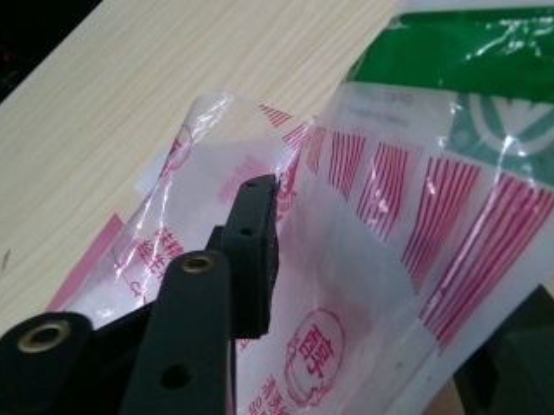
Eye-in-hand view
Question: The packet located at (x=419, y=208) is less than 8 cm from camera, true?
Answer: yes

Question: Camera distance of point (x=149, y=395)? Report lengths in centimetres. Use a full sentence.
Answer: Looking through the camera, point (x=149, y=395) is about 4.4 cm away.

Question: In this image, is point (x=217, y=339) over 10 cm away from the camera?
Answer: no

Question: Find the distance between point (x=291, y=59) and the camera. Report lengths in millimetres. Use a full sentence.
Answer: From the lens, point (x=291, y=59) is about 192 mm away.

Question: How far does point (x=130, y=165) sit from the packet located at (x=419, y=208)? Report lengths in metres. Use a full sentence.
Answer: As the crow flies, the packet located at (x=419, y=208) to point (x=130, y=165) is 0.197 m.

